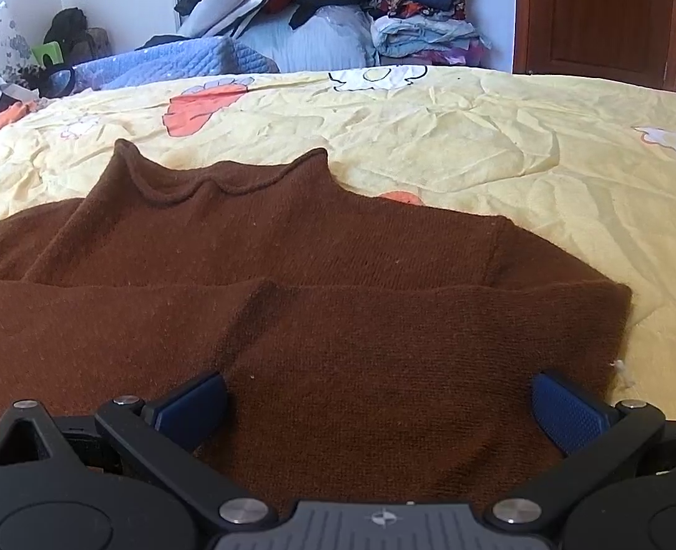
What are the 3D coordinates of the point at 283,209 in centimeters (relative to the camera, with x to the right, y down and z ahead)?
(-2.8, -3.3, 23.2)

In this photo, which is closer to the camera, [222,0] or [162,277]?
[162,277]

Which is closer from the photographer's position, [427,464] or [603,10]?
[427,464]

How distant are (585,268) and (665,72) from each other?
2427mm

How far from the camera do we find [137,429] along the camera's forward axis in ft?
0.266

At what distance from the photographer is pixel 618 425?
0.076m

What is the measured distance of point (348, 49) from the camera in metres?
1.637

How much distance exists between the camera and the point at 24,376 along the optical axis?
0.151m

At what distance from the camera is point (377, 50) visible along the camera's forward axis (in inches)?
65.94

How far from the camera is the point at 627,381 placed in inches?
5.17

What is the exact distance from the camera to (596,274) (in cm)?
16.9

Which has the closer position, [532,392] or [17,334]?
[532,392]

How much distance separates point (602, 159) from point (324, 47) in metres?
1.597

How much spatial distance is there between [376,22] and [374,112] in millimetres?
1575

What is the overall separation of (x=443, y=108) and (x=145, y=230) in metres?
0.239

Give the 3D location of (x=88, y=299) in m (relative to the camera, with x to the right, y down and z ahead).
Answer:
(-0.111, 0.011, 0.186)

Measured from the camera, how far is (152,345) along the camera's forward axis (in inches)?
6.43
